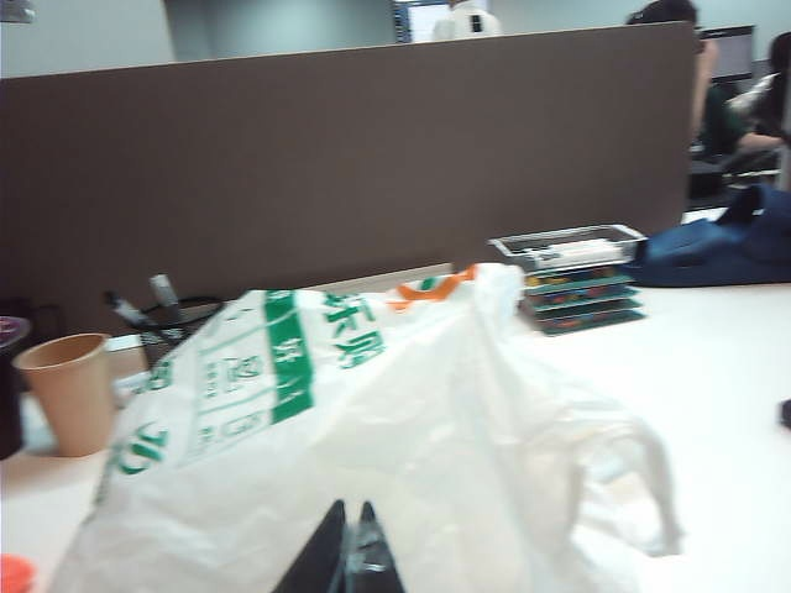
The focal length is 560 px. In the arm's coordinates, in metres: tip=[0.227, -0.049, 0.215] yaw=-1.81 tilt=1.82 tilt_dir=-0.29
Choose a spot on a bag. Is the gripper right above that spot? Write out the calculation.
Bag: pixel (397, 400)
Spot straight below the gripper: below the picture
Gap right in the picture ≈ -0.002 m
Gap up in the picture ≈ 0.160 m
Picture right, in the arm's axes = (cos(yaw), sin(yaw)) = (cos(-1.81), sin(-1.81)) = (-0.237, -0.972)
Picture up, in the arm's axes = (-sin(yaw), cos(yaw)) = (0.972, -0.237)
Move = gap right × picture right + gap up × picture up = -0.002 × (-0.237, -0.972) + 0.160 × (0.972, -0.237) = (0.156, -0.036) m
Goal = tip + move = (0.227, -0.049) + (0.156, -0.036) = (0.383, -0.085) m
Distance to move = √(0.156² + (-0.036)²) = 0.160 m
Lined up (within 0.02 m)? 0.160 ≥ 0.02, so no
